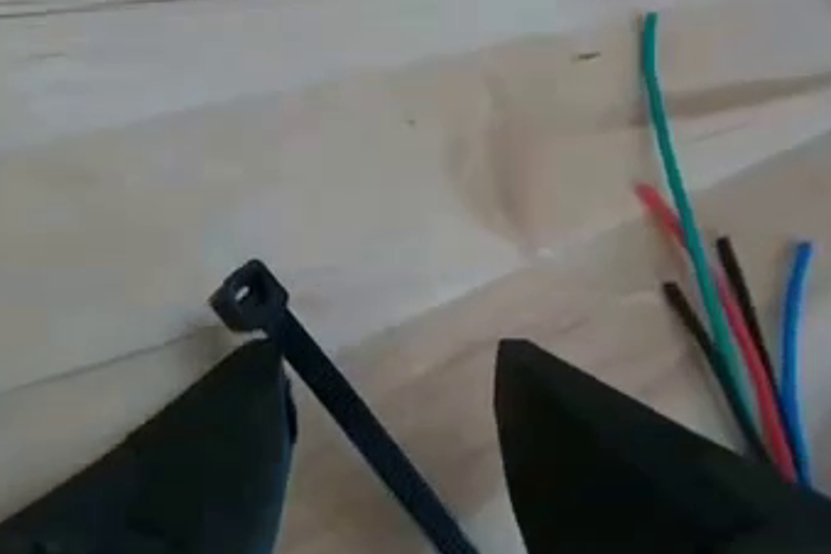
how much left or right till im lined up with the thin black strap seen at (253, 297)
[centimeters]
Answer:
1.9 cm left.
